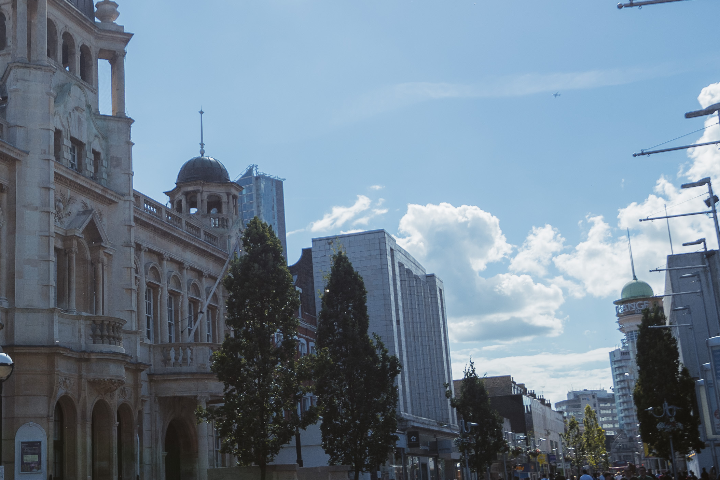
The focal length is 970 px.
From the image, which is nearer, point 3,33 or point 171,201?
point 3,33

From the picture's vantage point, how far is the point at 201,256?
145 ft

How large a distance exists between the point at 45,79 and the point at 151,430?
14.2 m

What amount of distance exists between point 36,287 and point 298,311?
8.00m

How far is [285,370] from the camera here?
92.0 feet

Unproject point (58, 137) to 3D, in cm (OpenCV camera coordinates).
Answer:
(-1018, -347, 3172)

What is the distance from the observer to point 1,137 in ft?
95.4

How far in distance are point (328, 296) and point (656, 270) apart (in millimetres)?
18938

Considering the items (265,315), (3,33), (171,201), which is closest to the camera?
(265,315)

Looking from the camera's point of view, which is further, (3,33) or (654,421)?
(654,421)

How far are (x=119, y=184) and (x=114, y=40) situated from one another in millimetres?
5590

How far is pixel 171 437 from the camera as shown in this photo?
40.2 meters

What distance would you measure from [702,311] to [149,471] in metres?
52.8

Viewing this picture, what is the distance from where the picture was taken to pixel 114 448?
32.2 meters

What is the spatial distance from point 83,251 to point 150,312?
23.7ft

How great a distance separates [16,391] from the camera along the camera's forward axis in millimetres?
27995

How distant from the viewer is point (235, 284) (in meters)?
28.4

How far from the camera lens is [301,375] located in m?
28.4

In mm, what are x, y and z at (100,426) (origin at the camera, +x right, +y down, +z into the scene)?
(-8772, 6311, 32192)

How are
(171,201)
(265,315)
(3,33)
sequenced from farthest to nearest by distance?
1. (171,201)
2. (3,33)
3. (265,315)

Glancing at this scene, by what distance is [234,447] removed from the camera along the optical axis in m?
27.4

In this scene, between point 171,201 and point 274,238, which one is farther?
point 171,201

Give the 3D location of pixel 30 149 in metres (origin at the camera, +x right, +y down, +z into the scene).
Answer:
(-10.39, -2.85, 29.53)
